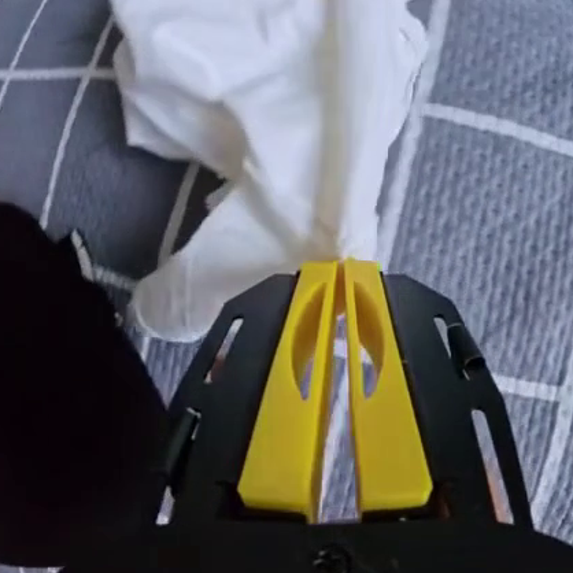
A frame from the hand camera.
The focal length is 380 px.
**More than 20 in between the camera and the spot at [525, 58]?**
No

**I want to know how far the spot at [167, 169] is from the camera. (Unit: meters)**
0.308

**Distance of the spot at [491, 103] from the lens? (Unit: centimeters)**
23.7

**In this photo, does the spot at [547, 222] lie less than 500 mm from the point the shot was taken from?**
Yes

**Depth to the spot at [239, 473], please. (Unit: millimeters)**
66

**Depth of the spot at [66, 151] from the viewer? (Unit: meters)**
0.345

